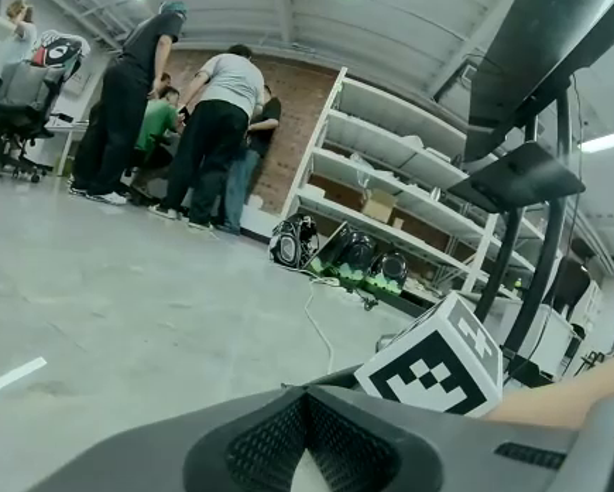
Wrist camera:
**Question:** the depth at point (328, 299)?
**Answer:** 0.87 metres or so.

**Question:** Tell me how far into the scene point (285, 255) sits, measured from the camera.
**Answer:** Close to 1.29 metres.

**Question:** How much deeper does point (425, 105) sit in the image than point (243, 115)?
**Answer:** My estimate is 0.90 metres.

